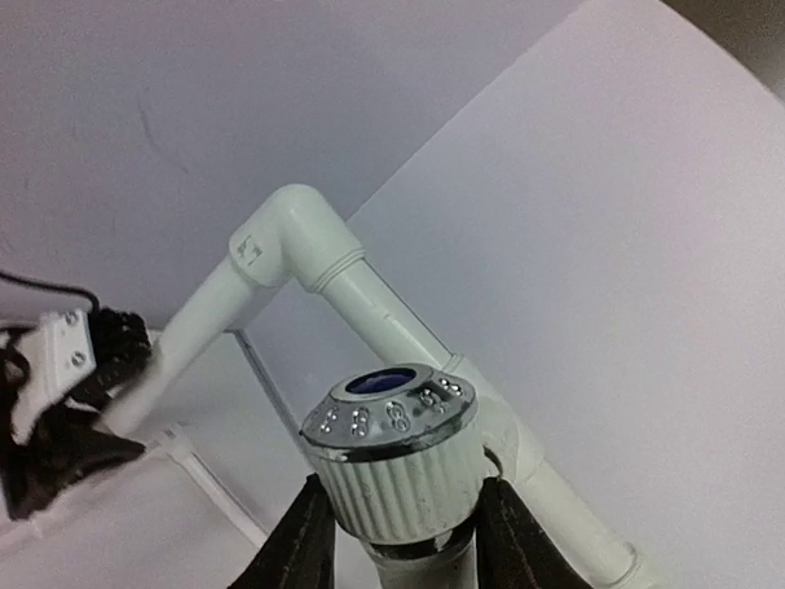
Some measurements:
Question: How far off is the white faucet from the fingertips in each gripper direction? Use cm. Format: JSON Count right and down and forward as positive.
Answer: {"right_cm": -0.4, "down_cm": -3.0, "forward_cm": -1.2}

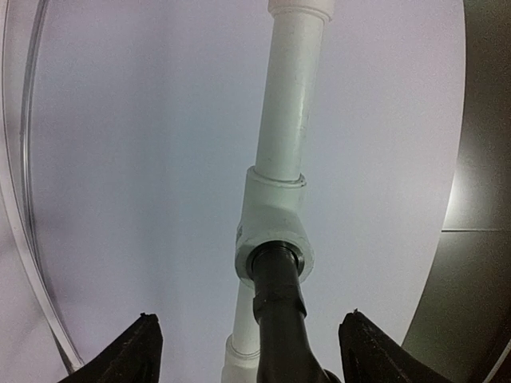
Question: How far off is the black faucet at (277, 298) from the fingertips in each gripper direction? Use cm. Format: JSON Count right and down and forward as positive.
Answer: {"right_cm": 0.8, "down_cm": -1.0, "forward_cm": 0.7}

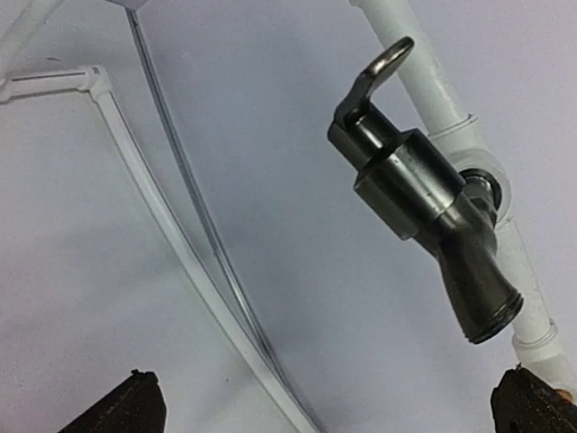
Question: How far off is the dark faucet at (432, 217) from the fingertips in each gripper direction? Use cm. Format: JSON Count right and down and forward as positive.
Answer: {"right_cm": 3.0, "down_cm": -2.5, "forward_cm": 4.7}

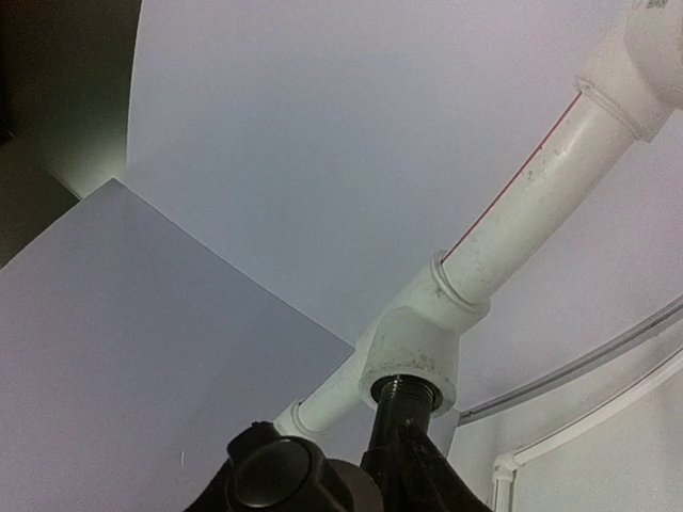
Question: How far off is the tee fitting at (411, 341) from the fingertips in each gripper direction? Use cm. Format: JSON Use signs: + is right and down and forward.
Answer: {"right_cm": 2.6, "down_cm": -0.2, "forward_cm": 4.1}

